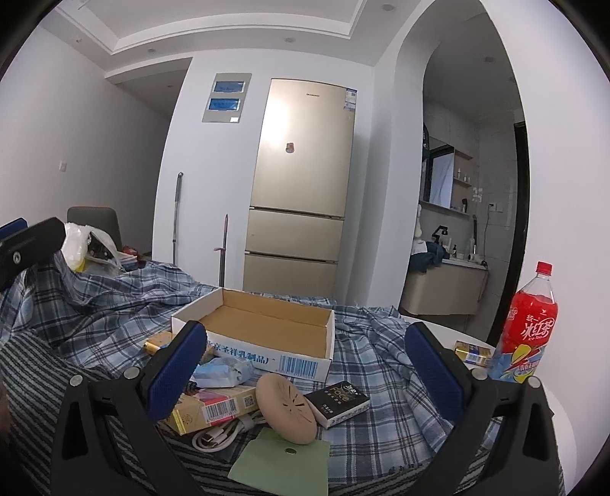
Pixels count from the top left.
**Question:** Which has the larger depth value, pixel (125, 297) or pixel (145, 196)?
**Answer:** pixel (145, 196)

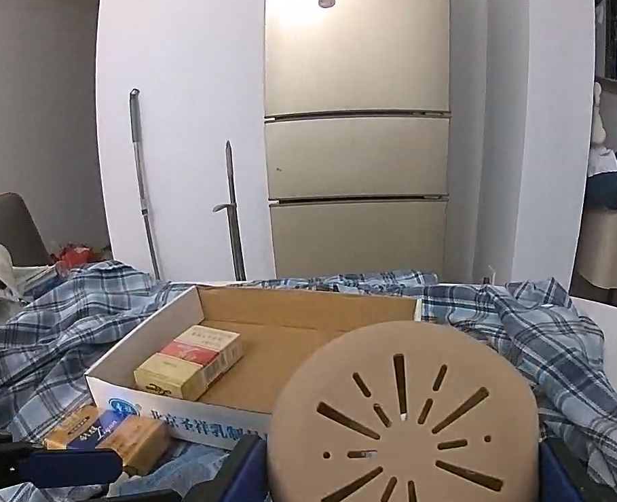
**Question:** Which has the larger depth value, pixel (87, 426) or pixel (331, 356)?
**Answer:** pixel (87, 426)

